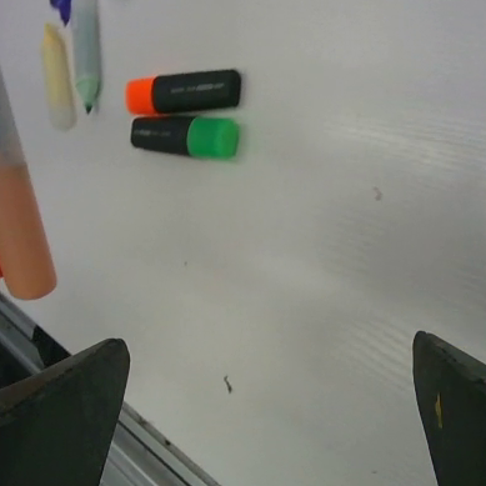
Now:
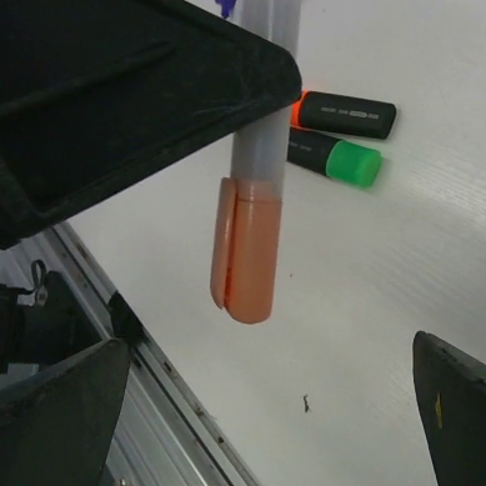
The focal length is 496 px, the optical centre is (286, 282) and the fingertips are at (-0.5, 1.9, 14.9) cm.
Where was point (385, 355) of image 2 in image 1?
[304, 316]
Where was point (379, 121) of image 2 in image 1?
[225, 89]
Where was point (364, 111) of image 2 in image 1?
[209, 83]
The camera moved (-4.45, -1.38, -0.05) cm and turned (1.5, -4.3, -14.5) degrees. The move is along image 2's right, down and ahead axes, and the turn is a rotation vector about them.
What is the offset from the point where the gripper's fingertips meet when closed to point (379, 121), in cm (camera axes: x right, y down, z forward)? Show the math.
In image 1: (225, 89)
Lens distortion: small
Without the rotation = (225, 89) rotated by (-1.5, 4.3, 14.5) degrees = (310, 100)
Shift in x = 310 − 379 = -69 px
Pixels from centre = 310 − 286 = 24 px
Depth = (focal length × move right − pixels from centre × move ahead) ÷ shift = (496 × (-4.45) − 24 × (-0.05)) ÷ (-69) = (-2207.2 − (-1.2)) ÷ (-69) = -2206 ÷ (-69) = 32.0 cm
Right of the camera = (x − centre x) × depth ÷ focal length = (379 − 286) × 32.0 ÷ 496 = 6.0 cm
Down from the camera = (y − centre y) × depth ÷ focal length = (121 − 282) × 32.0 ÷ 496 = -10.4 cm
Offset = (right, down, depth) − fingertips = (6.0, -10.4, 32.0) − (-0.5, 1.9, 14.9) = (6.5, -12.3, 17.1) cm
Between the fingers? no
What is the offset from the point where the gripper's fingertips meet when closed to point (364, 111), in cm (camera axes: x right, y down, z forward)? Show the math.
In image 1: (209, 83)
Lens distortion: small
Without the rotation = (209, 83) rotated by (-1.5, 4.3, 14.5) degrees = (297, 91)
Shift in x = 297 − 364 = -67 px
Pixels from centre = 297 − 286 = 11 px
Depth = (focal length × move right − pixels from centre × move ahead) ÷ shift = (496 × (-4.45) − 11 × (-0.05)) ÷ (-67) = (-2207.2 − (-0.55)) ÷ (-67) = -2206.65 ÷ (-67) = 32.9 cm
Right of the camera = (x − centre x) × depth ÷ focal length = (364 − 286) × 32.9 ÷ 496 = 5.2 cm
Down from the camera = (y − centre y) × depth ÷ focal length = (111 − 282) × 32.9 ÷ 496 = -11.3 cm
Offset = (right, down, depth) − fingertips = (5.2, -11.3, 32.9) − (-0.5, 1.9, 14.9) = (5.7, -13.2, 18.0) cm
Between the fingers? no
